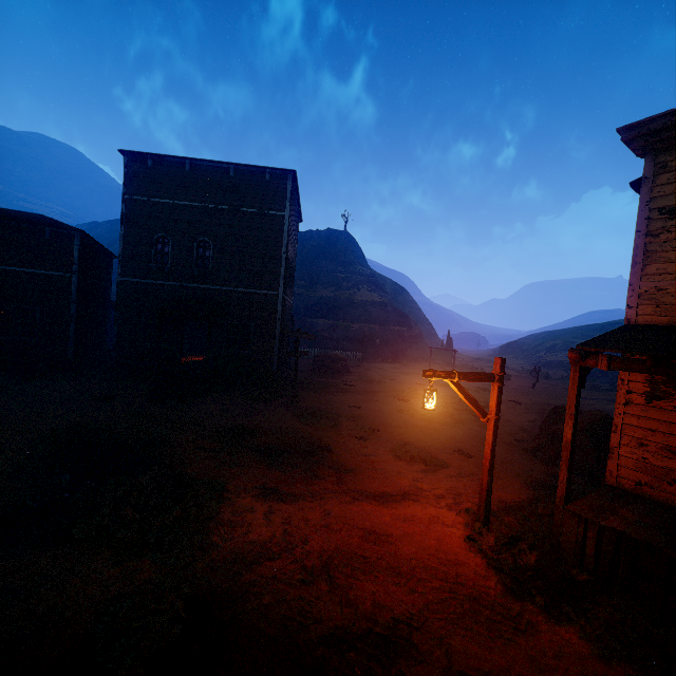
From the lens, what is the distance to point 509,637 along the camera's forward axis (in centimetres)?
429

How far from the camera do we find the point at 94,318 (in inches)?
771

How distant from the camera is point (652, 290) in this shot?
255 inches

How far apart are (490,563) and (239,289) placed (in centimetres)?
1514

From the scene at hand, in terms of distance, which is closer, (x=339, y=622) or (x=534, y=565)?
(x=339, y=622)

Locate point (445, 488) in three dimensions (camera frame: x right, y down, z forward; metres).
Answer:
(2.62, 3.68, 8.27)

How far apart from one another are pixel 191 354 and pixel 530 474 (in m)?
19.3

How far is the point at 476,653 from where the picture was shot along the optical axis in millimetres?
4039

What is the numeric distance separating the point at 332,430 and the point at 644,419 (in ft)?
27.5

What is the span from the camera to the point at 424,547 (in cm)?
593

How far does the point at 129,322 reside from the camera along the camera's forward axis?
16812mm

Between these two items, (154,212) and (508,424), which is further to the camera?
(154,212)

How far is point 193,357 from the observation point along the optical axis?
2020cm

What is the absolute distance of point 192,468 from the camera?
316 inches

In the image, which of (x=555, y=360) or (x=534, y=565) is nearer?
(x=534, y=565)

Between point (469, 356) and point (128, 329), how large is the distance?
179 ft

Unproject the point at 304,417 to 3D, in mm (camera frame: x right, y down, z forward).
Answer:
(-1278, 3064, 12984)

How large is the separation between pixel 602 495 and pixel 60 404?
52.4ft

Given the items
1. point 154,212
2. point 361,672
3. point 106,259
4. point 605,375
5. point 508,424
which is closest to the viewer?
point 361,672

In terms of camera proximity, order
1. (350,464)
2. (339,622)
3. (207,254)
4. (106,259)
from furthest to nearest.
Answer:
(207,254) → (106,259) → (350,464) → (339,622)

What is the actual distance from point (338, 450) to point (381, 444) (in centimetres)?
168

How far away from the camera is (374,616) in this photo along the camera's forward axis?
442 centimetres

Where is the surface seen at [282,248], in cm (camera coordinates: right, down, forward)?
(-281, -452, 1712)
